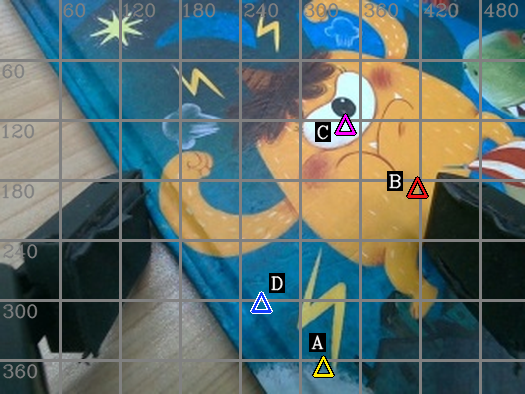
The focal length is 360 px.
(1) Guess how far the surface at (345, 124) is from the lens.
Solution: About 4.7 inches
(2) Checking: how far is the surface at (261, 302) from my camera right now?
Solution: About 3.7 inches
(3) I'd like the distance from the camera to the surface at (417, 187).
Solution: About 4.4 inches
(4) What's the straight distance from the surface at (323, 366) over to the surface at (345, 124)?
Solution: About 2.9 inches
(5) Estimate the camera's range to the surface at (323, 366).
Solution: About 3.5 inches
